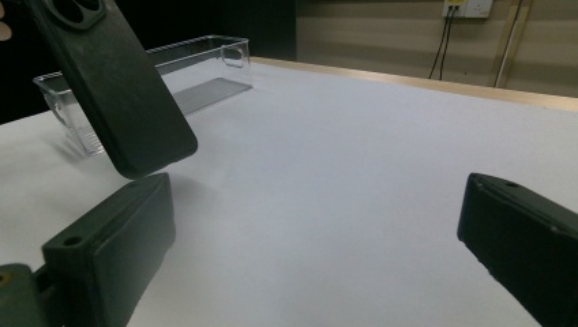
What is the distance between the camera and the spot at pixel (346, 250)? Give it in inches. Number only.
7.5
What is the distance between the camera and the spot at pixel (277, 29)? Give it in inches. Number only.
53.2
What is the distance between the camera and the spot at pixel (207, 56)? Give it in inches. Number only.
15.4
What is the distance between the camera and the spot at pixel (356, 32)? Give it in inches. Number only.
61.0
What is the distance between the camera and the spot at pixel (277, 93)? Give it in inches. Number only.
17.4
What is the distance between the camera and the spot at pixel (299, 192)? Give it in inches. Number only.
9.6
